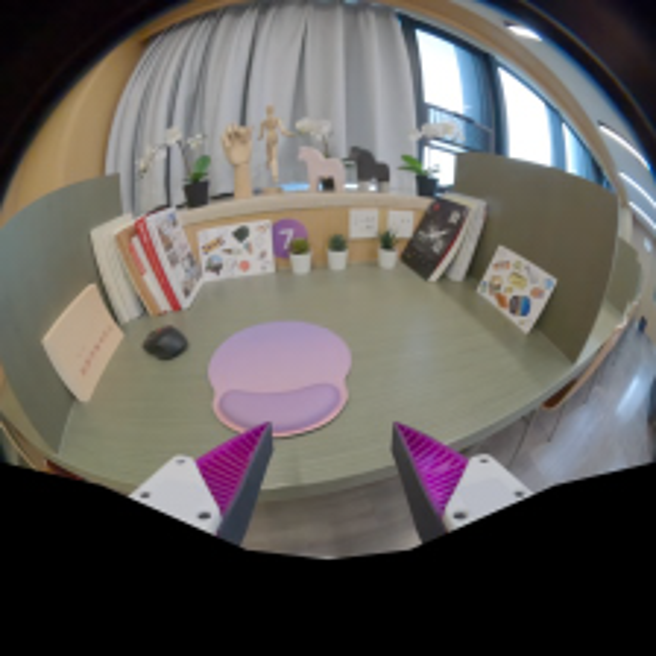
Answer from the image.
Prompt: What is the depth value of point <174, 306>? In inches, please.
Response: Around 21.3 inches.

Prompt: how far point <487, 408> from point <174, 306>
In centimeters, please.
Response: roughly 67.2 centimeters

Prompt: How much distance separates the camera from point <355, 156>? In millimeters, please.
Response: I'd estimate 652 millimeters.

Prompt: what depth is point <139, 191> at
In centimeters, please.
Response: Depth: 74.4 centimeters.

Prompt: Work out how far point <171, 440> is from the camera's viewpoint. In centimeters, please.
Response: The camera is 27.0 centimeters from point <171, 440>.

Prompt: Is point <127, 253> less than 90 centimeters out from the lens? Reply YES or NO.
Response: YES.

